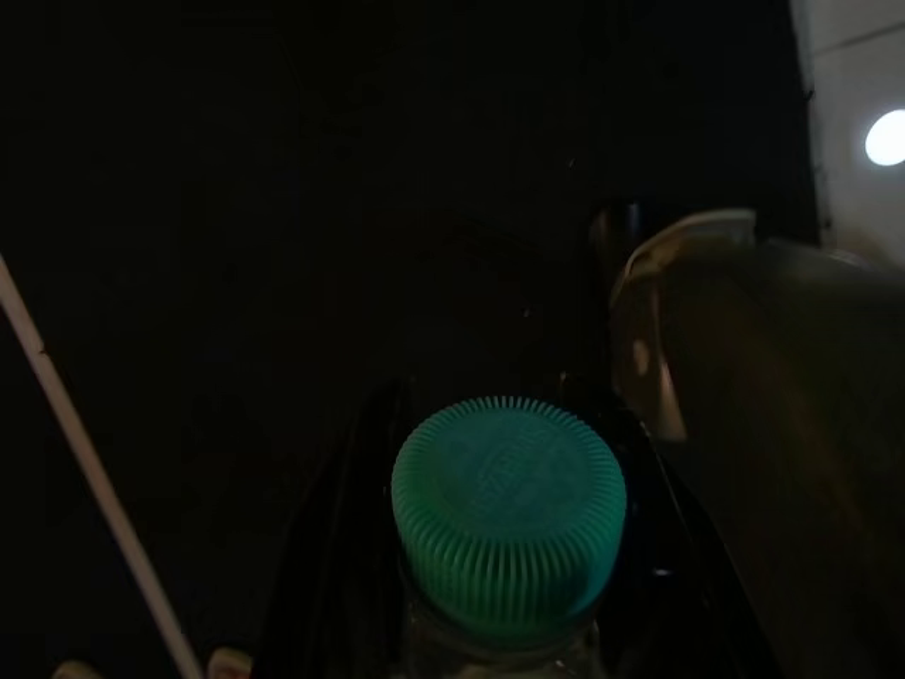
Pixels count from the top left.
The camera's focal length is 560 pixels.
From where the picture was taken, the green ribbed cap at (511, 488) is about 6.8 cm away.
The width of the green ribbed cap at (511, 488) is 2.7 cm.
